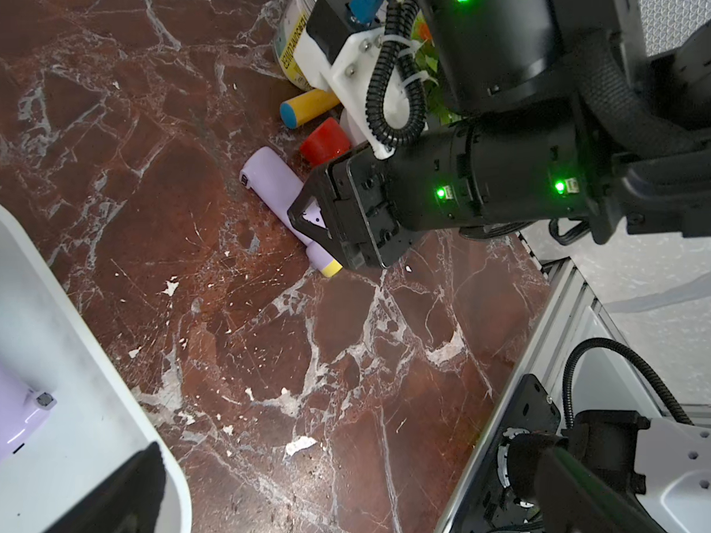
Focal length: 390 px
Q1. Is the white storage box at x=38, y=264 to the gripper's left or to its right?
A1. Relative to my fingers, the white storage box at x=38, y=264 is on my left.

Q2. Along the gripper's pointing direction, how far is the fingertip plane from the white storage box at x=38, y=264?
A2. Only counting the approach direction, the white storage box at x=38, y=264 is forward of the fingertip plane by 12 cm.

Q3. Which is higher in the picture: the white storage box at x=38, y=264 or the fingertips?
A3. In the picture, the white storage box at x=38, y=264 appears higher than the fingertips.

